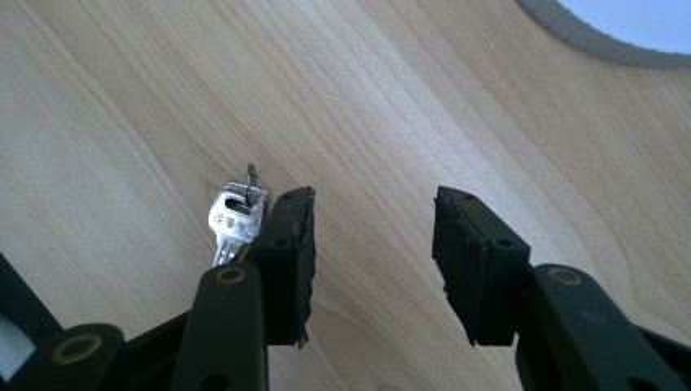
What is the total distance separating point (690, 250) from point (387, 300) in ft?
0.474

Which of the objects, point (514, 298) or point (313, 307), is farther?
point (313, 307)

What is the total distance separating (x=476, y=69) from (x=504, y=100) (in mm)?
20

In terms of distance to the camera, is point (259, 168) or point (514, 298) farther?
point (259, 168)

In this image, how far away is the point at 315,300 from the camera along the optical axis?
0.556 feet

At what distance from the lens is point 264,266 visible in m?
0.073

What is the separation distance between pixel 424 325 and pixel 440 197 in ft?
0.303

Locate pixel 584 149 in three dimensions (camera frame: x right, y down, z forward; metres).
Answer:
(0.113, -0.022, 0.166)

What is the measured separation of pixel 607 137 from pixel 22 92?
11.07 inches

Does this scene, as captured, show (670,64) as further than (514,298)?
Yes

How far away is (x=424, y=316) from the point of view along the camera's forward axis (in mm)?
169

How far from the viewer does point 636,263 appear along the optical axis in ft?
0.546

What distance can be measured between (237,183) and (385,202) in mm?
71

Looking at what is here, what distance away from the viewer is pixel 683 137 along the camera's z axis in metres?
0.165

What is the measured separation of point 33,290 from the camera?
17.2cm

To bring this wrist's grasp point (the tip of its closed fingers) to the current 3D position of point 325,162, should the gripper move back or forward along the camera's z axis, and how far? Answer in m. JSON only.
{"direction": "forward", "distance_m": 0.056}

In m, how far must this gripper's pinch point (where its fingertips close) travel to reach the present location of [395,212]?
0.058

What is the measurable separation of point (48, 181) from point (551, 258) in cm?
24.6

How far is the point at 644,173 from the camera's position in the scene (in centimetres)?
16.6

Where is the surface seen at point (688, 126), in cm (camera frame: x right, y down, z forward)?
(16.1, -3.2, 16.5)

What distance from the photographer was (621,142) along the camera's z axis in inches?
6.52

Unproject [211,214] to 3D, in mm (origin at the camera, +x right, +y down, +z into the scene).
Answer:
(-61, 9, 162)

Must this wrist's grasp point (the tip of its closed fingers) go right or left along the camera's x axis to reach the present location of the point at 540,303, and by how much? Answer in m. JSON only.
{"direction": "right", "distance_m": 0.026}

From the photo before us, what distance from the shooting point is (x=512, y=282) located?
0.071 meters

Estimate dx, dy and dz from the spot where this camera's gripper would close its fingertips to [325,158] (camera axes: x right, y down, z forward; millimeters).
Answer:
(-18, -24, 56)
